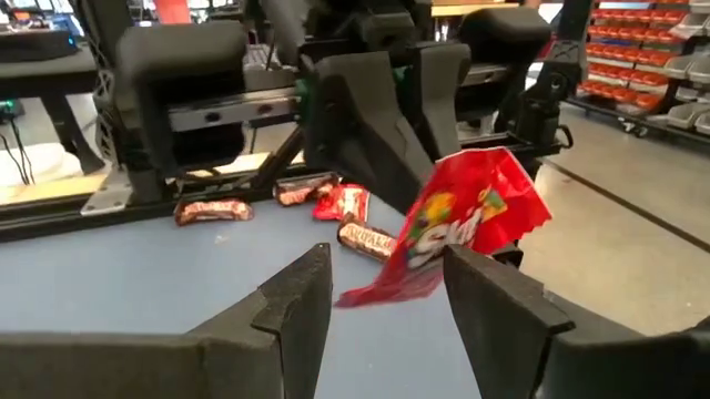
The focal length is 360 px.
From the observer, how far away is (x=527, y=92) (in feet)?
1.876

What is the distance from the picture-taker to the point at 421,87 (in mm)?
143

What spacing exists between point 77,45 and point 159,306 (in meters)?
0.808

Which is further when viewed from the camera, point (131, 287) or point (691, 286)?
point (691, 286)

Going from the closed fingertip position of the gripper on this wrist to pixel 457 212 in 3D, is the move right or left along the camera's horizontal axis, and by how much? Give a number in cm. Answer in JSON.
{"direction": "right", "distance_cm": 2.1}

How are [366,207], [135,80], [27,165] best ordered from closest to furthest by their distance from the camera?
[135,80] → [366,207] → [27,165]

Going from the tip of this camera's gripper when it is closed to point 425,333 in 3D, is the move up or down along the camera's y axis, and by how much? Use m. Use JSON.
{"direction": "down", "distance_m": 0.089}

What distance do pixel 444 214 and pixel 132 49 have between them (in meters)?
0.108

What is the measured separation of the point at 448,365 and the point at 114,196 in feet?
1.507

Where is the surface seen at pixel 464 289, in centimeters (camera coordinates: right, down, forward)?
(2.7, 2.2, 9.2)

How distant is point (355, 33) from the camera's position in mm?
150

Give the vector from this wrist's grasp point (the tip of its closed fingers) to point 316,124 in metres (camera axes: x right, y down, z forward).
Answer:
(-0.027, -0.050, 0.035)

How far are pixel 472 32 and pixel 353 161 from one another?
0.291 ft

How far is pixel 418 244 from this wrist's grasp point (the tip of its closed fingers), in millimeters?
11

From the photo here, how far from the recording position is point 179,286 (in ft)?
1.161

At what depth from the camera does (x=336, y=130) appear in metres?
0.150

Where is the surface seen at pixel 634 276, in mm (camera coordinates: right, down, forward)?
(1190, 317, 1532)

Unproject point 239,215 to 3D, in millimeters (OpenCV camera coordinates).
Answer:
(-149, 16, 452)

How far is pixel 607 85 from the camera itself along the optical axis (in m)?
3.300

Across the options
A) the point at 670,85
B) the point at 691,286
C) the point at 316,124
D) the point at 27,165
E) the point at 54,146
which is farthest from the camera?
the point at 670,85

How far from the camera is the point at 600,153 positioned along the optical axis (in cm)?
267.8

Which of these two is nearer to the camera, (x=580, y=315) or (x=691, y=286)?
(x=580, y=315)

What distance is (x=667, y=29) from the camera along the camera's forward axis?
9.283 ft

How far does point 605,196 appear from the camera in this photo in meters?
2.119

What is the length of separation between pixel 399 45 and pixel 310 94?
0.045 m

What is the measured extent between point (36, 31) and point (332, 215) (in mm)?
793

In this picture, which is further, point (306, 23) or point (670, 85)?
point (670, 85)
